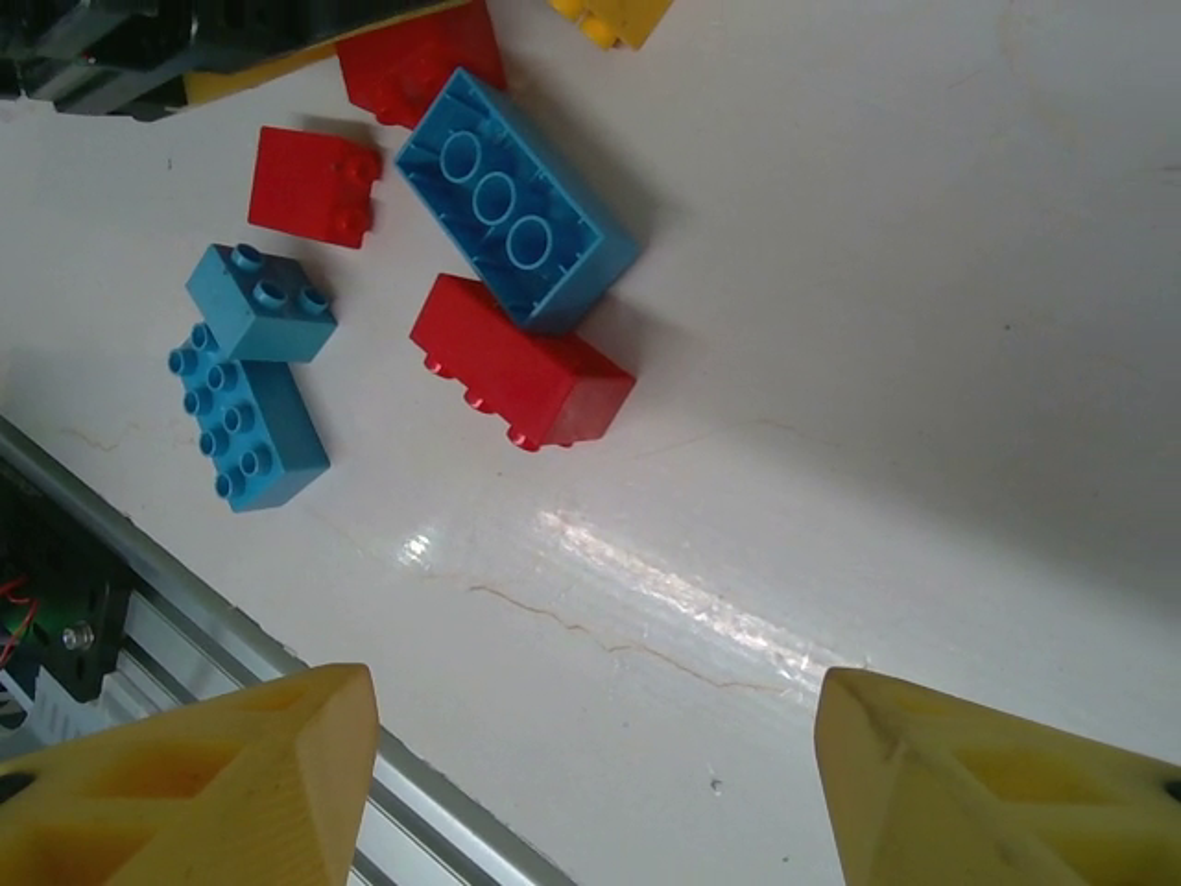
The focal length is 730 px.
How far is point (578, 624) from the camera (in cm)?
20.2
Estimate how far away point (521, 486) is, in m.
0.209
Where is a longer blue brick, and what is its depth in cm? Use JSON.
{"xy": [246, 408], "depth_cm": 23.6}
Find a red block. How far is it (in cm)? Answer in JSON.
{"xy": [523, 360], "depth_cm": 16.8}
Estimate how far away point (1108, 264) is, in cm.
13.8
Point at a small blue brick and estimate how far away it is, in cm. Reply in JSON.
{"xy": [264, 301], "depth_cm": 21.9}
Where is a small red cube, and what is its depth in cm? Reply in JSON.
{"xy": [312, 185], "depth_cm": 22.2}
